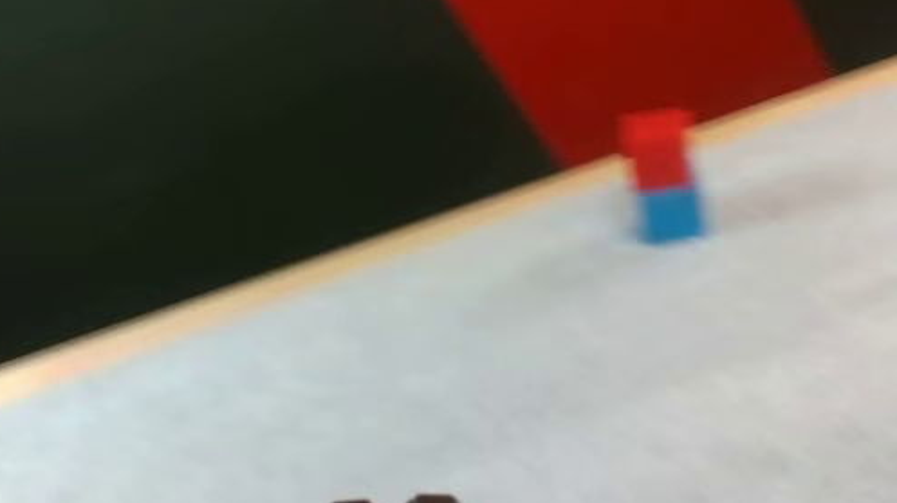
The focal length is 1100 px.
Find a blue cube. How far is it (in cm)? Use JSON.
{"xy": [670, 211], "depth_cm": 70.1}
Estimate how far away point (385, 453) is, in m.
0.607
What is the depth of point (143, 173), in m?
1.040
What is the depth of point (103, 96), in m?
0.999
